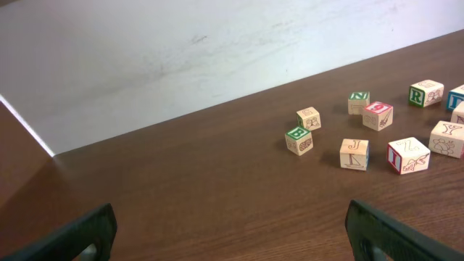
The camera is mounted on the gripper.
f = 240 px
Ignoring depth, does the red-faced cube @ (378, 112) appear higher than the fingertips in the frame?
Yes.
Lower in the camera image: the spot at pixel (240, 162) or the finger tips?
The finger tips are lower in the camera image.
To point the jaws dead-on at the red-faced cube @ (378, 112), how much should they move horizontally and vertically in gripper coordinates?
Go 21.8 cm right and 5.6 cm down.
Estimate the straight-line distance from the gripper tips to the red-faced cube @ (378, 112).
The gap is 34.1 cm.
